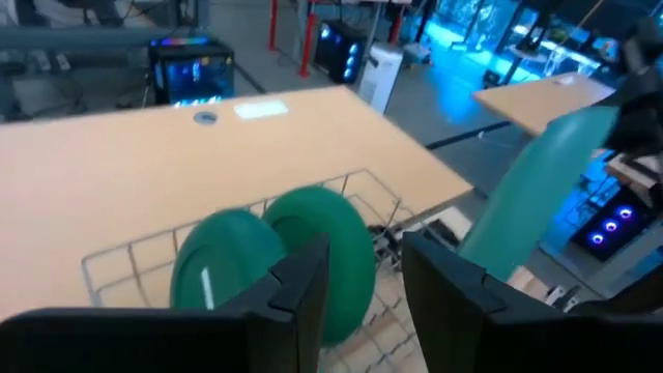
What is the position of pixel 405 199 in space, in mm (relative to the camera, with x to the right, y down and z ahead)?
(202, 28, 958)

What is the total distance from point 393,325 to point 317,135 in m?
0.680

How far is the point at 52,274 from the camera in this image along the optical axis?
0.584m

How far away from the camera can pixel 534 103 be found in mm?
2026

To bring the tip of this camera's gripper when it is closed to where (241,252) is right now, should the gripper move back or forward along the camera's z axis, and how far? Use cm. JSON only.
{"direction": "forward", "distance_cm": 29.8}

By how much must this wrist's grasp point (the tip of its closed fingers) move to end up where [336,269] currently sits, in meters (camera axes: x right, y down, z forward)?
(-0.008, 0.089, 0.342)

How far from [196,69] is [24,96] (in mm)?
1044

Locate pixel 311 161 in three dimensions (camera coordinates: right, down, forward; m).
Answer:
(-0.071, -0.085, 1.009)

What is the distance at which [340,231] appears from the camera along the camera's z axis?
0.465 metres

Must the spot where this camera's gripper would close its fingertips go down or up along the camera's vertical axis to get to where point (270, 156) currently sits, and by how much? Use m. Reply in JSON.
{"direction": "up", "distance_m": 0.115}

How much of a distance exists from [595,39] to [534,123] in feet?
7.346

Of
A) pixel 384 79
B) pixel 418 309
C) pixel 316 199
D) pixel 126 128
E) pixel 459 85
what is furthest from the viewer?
pixel 459 85

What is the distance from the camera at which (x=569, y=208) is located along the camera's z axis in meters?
2.552

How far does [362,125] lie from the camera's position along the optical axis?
1244 mm

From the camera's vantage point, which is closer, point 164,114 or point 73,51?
point 164,114

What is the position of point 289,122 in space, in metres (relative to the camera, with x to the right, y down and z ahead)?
(-0.156, -0.230, 1.156)

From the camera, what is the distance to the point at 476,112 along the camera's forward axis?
136.93 inches

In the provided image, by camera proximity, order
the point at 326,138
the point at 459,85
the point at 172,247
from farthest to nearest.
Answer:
the point at 459,85 → the point at 326,138 → the point at 172,247

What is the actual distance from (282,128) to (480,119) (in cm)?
282.5

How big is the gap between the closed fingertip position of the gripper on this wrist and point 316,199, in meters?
0.394

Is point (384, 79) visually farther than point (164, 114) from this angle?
Yes

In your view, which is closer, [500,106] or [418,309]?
[418,309]

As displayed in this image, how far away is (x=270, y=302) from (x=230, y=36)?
403.9cm

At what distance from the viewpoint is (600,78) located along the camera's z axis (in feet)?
9.855

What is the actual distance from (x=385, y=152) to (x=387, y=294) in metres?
0.558

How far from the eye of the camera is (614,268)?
192.3cm

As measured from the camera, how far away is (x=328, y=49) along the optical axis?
3.243 metres
